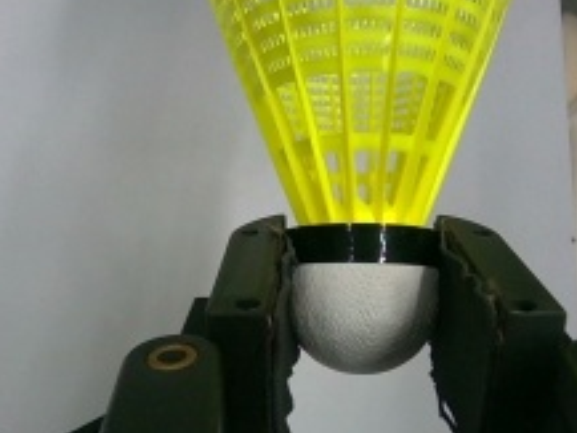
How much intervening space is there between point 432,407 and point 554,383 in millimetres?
179

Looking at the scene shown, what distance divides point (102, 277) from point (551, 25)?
0.891 ft

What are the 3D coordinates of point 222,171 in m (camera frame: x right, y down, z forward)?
(-0.030, -0.020, 0.266)

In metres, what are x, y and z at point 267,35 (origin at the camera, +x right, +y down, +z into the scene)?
(-0.003, -0.026, 0.084)

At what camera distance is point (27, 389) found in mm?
224

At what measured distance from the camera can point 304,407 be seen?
0.23m

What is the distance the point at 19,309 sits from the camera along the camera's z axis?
23.5cm

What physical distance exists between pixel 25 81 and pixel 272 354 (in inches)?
9.59

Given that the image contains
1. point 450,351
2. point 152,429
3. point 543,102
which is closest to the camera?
point 152,429

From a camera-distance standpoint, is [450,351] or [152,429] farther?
[450,351]

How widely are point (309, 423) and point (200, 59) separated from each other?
0.18m

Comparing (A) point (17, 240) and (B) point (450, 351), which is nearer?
(B) point (450, 351)

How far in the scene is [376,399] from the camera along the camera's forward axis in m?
0.24

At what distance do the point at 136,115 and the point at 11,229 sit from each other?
7.5 centimetres

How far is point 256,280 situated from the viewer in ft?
0.27

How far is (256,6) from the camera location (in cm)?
8.3

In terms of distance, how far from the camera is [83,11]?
0.953ft

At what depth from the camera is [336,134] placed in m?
0.09

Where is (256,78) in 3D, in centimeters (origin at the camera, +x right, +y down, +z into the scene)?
(-0.5, -2.1, 8.8)

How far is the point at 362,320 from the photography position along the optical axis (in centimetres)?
8.8

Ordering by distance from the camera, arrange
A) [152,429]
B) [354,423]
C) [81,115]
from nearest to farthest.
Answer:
[152,429] < [354,423] < [81,115]

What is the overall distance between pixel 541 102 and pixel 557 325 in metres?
0.26

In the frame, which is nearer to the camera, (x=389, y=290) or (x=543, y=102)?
(x=389, y=290)
